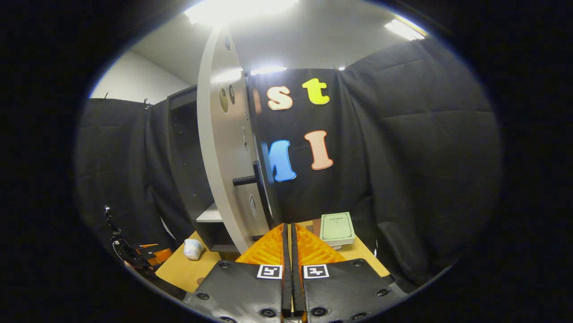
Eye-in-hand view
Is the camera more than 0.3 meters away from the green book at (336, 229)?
Yep

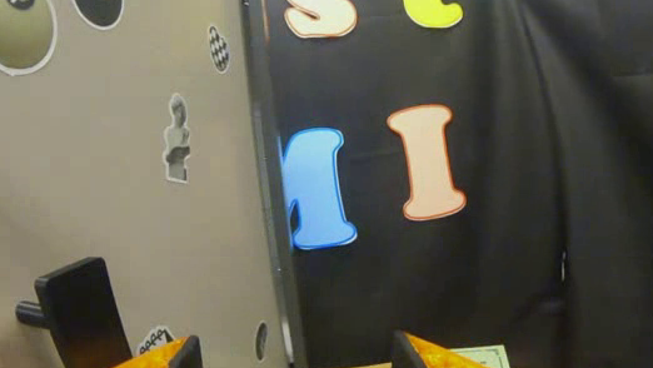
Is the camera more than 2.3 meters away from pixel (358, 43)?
Nope

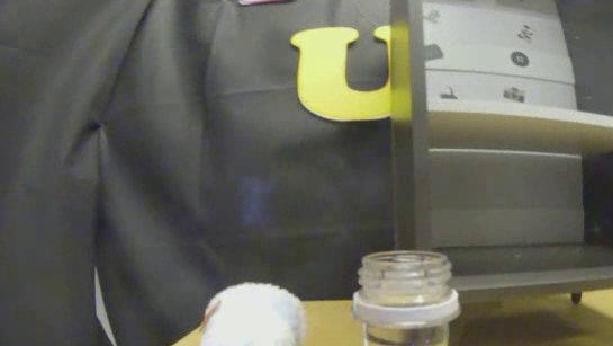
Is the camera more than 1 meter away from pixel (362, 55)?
Nope

